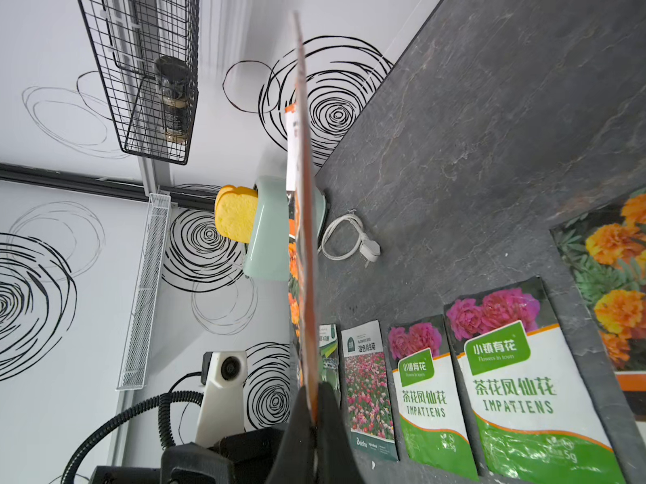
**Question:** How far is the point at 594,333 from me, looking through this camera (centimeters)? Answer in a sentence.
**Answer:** The distance between the lens and the point at 594,333 is 20.7 cm.

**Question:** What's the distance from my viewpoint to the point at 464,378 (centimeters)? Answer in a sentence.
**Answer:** From the viewpoint of this photo, the point at 464,378 is 28.8 cm away.

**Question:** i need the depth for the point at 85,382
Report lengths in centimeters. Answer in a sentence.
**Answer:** Relative to the camera, the point at 85,382 sits at a depth of 60.6 cm.

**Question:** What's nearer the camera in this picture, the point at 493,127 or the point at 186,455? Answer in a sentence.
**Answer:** Depth-wise, of the point at 493,127 and the point at 186,455, the nearer is the point at 186,455.

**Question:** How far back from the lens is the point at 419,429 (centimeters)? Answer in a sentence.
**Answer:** The point at 419,429 has a depth from the camera of 33.2 cm.

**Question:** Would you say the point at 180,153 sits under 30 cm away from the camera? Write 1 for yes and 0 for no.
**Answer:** 0

